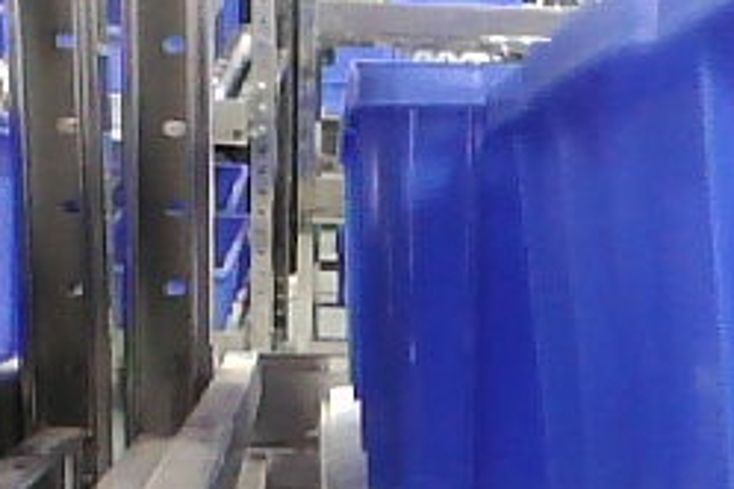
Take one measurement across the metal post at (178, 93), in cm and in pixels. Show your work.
Real size ≈ 5.0 cm
Opposite edges: (127, 94), (210, 93)
Size in pixels = √((210 − 127)² + (94 − 93)²) = 83 px
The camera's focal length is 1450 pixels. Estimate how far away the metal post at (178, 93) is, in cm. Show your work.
Distance = focal length × real size / size in pixels = 1450 × 5.0 / 83 = 87.3 cm
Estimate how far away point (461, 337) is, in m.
0.541
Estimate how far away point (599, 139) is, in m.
0.356
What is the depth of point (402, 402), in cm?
57.4
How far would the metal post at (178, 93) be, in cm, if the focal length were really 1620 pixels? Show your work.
Distance = focal length × real size / size in pixels = 1620 × 5.0 / 83 = 97.6 cm
